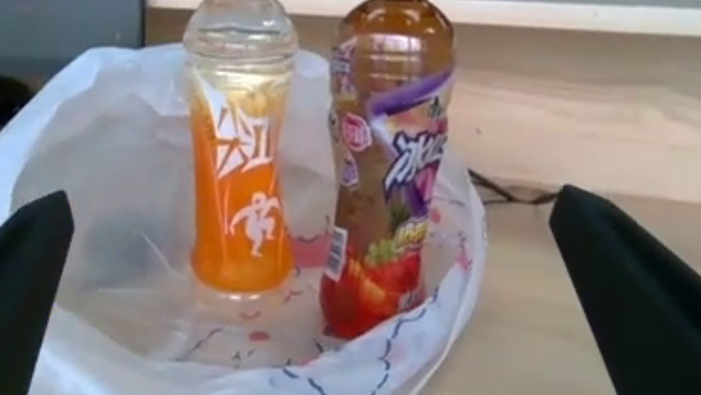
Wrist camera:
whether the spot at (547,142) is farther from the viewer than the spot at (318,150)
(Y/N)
Y
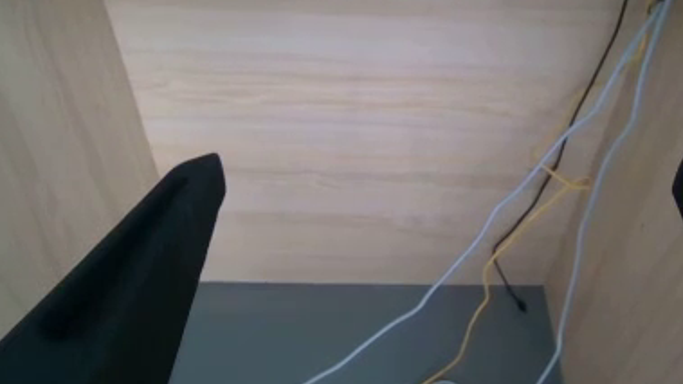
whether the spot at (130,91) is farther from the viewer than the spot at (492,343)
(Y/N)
N
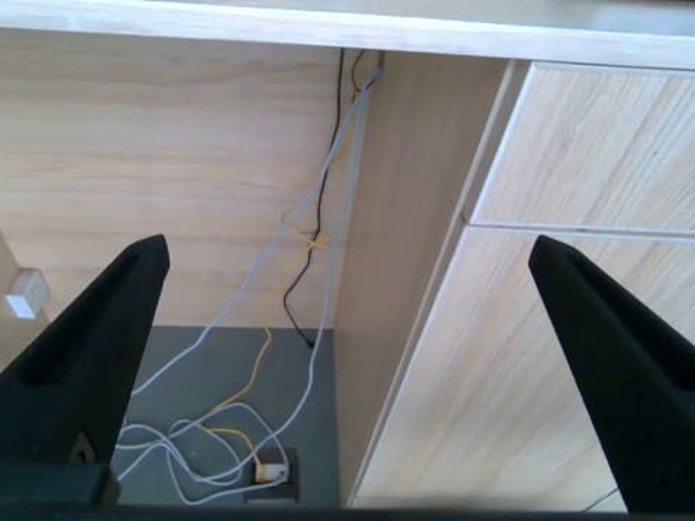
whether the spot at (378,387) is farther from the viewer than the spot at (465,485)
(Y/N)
N
